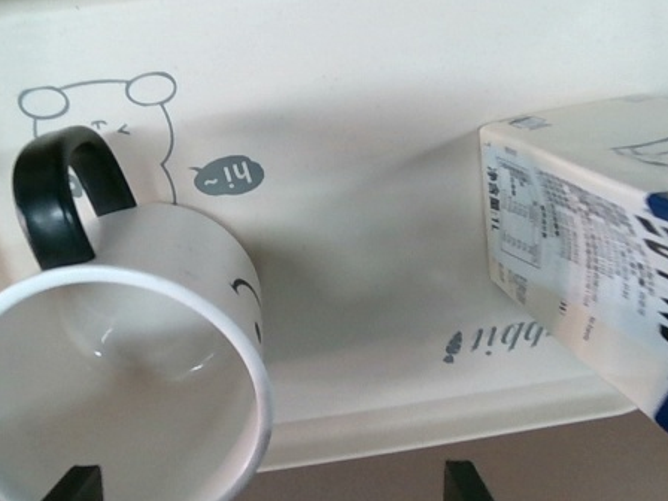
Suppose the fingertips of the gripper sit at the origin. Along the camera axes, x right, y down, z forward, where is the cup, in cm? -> (-7.9, -1.5, 9.6)
